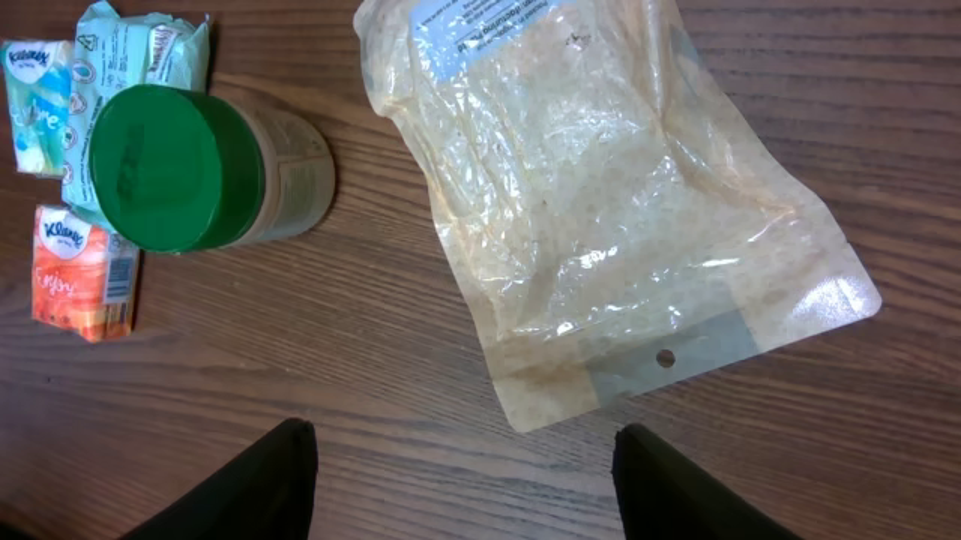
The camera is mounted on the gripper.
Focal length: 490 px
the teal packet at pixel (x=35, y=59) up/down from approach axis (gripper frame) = 65 mm up
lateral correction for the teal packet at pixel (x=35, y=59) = 242 mm left
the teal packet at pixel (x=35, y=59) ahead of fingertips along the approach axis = 214 mm
